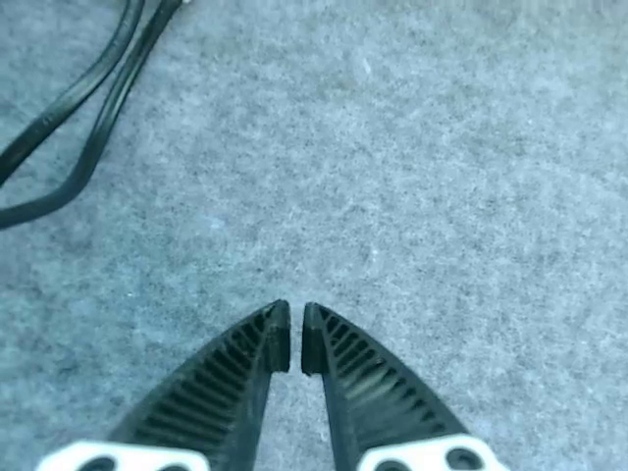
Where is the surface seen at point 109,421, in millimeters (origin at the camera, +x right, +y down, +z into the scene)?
(-63, 54, 129)

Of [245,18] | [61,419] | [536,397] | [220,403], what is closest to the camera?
[220,403]

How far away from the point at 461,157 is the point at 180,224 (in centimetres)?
10.4

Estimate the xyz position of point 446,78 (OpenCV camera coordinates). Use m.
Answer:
(0.047, -0.062, 0.174)

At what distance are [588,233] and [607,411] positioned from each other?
0.207ft

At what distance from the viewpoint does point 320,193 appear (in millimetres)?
155

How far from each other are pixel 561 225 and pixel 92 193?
0.541 feet

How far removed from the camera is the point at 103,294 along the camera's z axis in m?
0.137

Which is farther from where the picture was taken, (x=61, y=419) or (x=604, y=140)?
(x=604, y=140)

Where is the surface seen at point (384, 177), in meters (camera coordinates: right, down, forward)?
(0.021, -0.021, 0.160)

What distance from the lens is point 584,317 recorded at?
158mm

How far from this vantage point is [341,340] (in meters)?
0.107

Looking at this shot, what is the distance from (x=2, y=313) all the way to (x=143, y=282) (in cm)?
4.1

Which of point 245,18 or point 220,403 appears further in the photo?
point 245,18

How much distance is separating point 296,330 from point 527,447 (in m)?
0.084

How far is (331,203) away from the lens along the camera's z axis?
15.4 centimetres

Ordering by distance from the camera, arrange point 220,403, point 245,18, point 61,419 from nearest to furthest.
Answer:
point 220,403, point 61,419, point 245,18

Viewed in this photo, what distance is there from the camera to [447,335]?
14.9 centimetres

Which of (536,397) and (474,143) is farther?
(474,143)

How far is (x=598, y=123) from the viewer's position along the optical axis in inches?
7.07

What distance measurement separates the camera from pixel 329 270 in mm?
149

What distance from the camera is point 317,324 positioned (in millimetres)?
114

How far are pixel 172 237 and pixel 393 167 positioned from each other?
0.081 m
